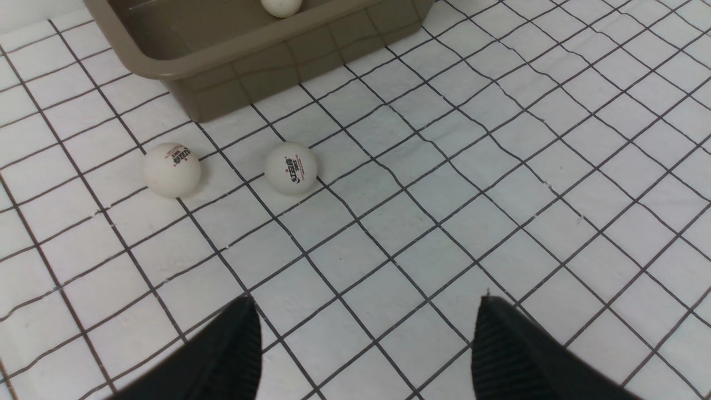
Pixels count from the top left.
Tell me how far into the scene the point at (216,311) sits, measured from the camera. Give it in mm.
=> Close to 335 millimetres.
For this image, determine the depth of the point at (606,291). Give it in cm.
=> It's about 36.4 centimetres away.
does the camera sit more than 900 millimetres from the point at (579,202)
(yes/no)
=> no
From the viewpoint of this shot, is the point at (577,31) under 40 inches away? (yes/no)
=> yes
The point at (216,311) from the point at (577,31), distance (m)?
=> It comes to 0.446 metres.
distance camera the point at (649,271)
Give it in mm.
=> About 375 millimetres.
